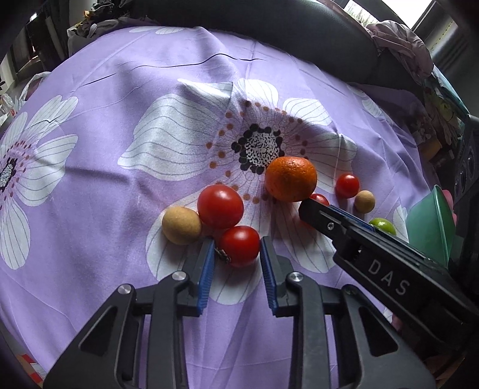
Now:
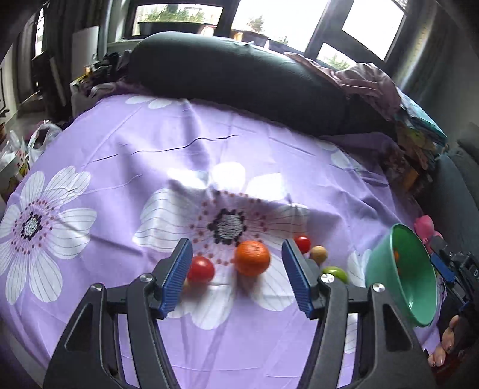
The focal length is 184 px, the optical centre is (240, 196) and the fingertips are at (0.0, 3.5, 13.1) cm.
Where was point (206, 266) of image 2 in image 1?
[231, 200]
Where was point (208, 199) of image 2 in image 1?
[234, 110]
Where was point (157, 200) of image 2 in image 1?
[160, 107]
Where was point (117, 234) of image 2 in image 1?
[98, 158]
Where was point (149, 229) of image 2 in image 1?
[143, 144]
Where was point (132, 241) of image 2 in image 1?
[117, 165]
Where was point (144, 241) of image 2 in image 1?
[134, 161]
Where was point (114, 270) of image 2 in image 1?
[87, 211]
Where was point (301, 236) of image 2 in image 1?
[348, 175]
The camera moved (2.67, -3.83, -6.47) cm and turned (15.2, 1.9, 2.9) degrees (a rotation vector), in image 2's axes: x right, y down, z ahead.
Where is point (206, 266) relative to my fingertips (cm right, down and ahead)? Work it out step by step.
In image 1: (231, 200)
Lens distortion: too large to triangulate
Estimated depth ≈ 17.6 cm
Right of the camera ≈ -3.5 cm
Down from the camera ≈ 7.2 cm
Offset = (right, down, depth) − fingertips = (-3.5, 7.2, 17.6) − (0.0, 3.5, 13.1) = (-3.5, 3.7, 4.5) cm
Is that point where the fingertips would close? no
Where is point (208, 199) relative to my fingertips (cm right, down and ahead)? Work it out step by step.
In image 1: (234, 110)
Lens distortion: too large to triangulate
Estimated depth ≈ 23.1 cm
Right of the camera = (x − centre x) × depth / focal length = (208 − 240) × 23.1 / 184 = -4.0 cm
Down from the camera = (y − centre y) × depth / focal length = (199 − 196) × 23.1 / 184 = 0.4 cm
Offset = (right, down, depth) − fingertips = (-4.0, 0.4, 23.1) − (0.0, 3.5, 13.1) = (-4.0, -3.1, 10.0) cm
Is that point where the fingertips would close? no
